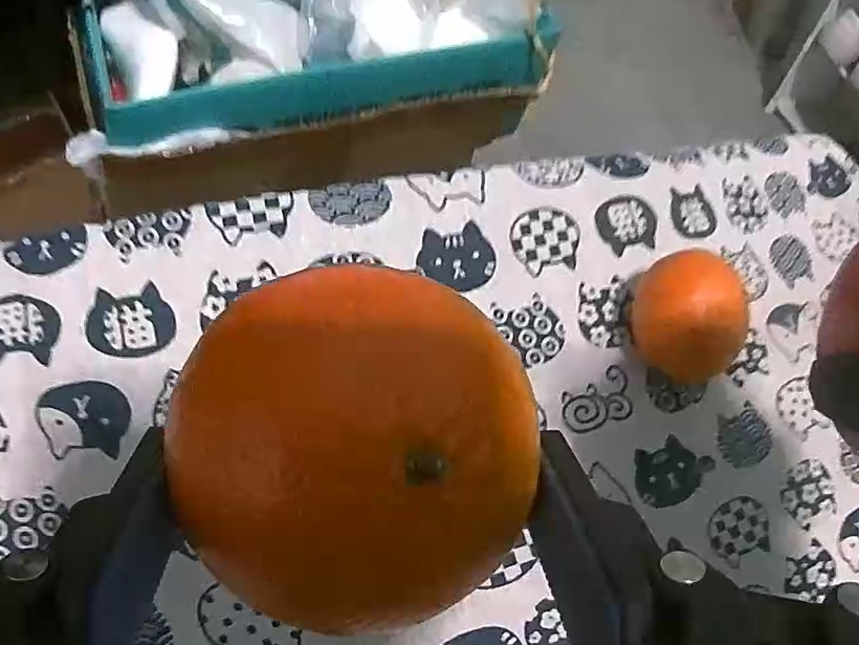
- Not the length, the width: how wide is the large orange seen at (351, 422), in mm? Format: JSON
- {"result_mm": 61}
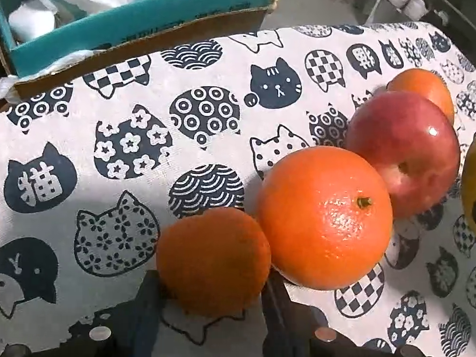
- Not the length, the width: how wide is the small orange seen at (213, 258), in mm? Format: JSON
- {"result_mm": 42}
